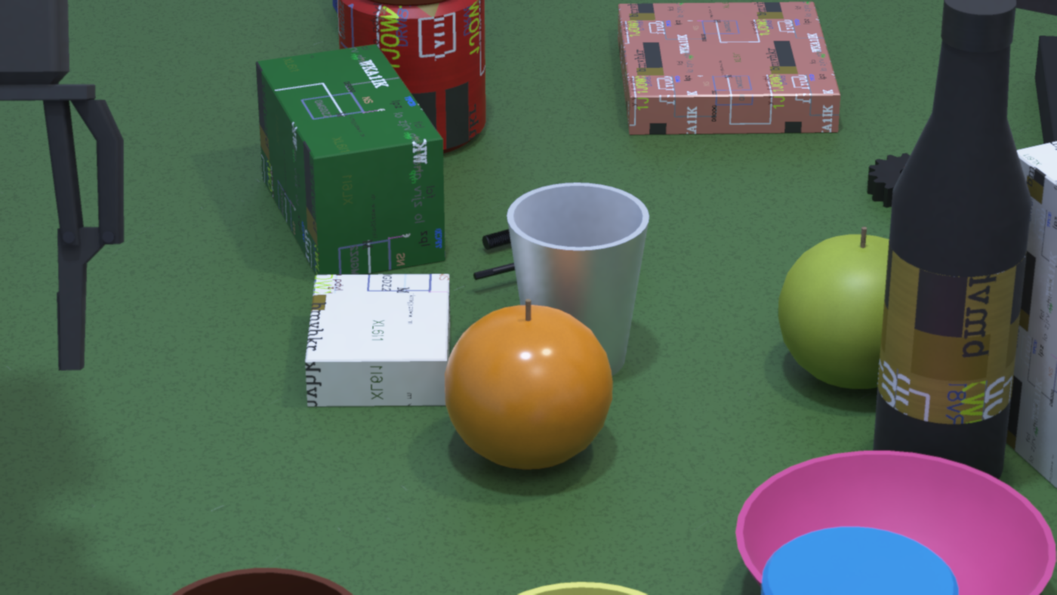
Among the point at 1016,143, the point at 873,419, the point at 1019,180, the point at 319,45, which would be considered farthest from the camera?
the point at 319,45

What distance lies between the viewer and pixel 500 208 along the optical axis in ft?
4.67

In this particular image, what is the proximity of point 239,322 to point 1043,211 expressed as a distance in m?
0.41

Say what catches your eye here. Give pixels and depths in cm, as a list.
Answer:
- box (378, 340): 125.3 cm

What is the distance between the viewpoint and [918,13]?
164.8 centimetres

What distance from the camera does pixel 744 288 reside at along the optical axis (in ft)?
4.42

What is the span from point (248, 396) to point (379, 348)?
6.9cm

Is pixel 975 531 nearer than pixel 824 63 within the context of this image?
Yes

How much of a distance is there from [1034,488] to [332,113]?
1.363 feet

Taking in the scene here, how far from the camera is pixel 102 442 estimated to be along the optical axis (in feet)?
4.02

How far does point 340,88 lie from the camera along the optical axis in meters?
1.39

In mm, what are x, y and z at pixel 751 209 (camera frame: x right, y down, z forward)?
(121, -48, 1423)

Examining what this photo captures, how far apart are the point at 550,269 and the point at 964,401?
20.5 cm

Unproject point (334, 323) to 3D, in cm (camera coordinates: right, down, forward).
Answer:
(-9.4, 1.3, 126.7)

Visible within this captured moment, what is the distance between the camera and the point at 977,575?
44.19 inches

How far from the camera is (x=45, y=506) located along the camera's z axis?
118.0 cm

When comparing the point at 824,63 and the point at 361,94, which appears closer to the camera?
the point at 361,94

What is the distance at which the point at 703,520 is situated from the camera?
1169 mm
